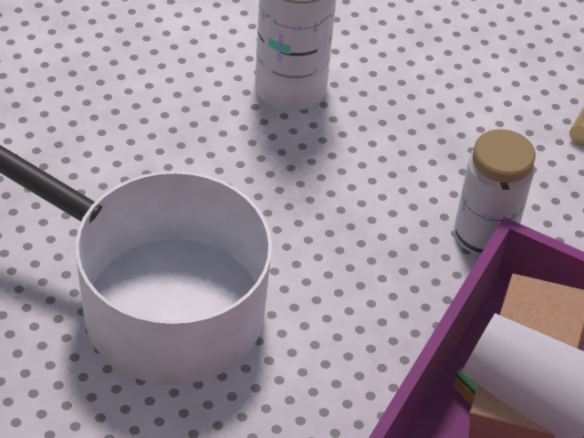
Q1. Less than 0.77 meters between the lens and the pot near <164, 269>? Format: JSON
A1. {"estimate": false}

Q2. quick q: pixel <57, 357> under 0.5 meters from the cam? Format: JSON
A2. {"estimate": false}

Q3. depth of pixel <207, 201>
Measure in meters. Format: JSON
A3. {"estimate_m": 1.34}

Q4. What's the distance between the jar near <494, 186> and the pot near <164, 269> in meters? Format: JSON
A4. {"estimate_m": 0.31}

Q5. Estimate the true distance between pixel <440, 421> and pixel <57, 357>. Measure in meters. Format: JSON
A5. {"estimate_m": 0.34}

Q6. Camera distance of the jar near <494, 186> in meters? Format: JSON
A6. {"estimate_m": 1.32}

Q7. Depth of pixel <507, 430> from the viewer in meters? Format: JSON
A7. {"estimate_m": 1.20}

